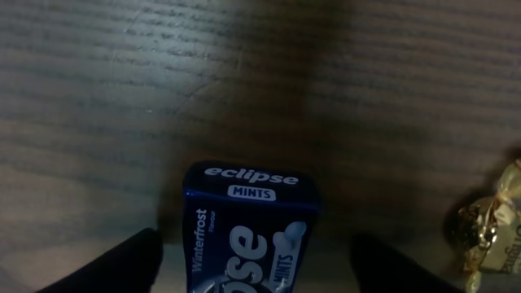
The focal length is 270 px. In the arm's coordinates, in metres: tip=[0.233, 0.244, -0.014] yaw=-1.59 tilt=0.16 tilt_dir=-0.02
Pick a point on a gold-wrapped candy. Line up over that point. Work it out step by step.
Gold-wrapped candy: pixel (489, 231)
Spot straight below the gripper: (259, 230)
Error right in the image ≈ 0.075 m
Error up in the image ≈ 0.008 m
Image right, in the arm's axes = (cos(yaw), sin(yaw)) = (cos(-1.59), sin(-1.59)) = (-0.019, -1.000)
Image up, in the arm's axes = (-sin(yaw), cos(yaw)) = (1.000, -0.019)
Move = error right × image right + error up × image up = 0.075 × (-0.019, -1.000) + 0.008 × (1.000, -0.019) = (0.007, -0.075) m
New position = tip + move = (0.233, 0.244) + (0.007, -0.075) = (0.240, 0.169) m
Length of the move = √(0.007² + (-0.075)²) = 0.075 m
Lined up before moving (within 0.02 m)? 0.075 ≥ 0.02, so no
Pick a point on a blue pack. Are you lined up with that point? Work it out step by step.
Blue pack: pixel (250, 206)
Spot straight below the gripper: (259, 230)
Error right in the image ≈ -0.003 m
Error up in the image ≈ 0.023 m
Image right, in the arm's axes = (cos(yaw), sin(yaw)) = (cos(-1.59), sin(-1.59)) = (-0.019, -1.000)
Image up, in the arm's axes = (-sin(yaw), cos(yaw)) = (1.000, -0.019)
Move = error right × image right + error up × image up = -0.003 × (-0.019, -1.000) + 0.023 × (1.000, -0.019) = (0.023, 0.003) m
New position = tip + move = (0.233, 0.244) + (0.023, 0.003) = (0.256, 0.247) m
Length of the move = √(0.023² + 0.003²) = 0.023 m
Lined up (within 0.02 m)? 0.023 ≥ 0.02, so no
